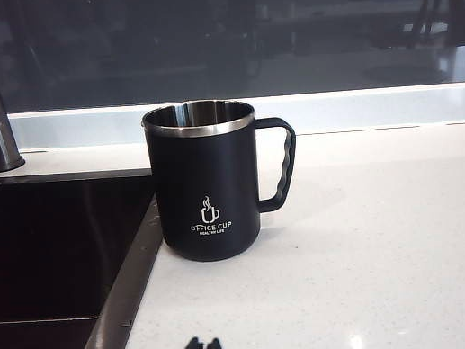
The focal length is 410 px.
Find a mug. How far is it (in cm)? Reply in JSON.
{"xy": [201, 143], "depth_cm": 27.7}
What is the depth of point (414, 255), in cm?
31.5
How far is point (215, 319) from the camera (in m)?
0.263
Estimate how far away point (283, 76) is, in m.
0.586
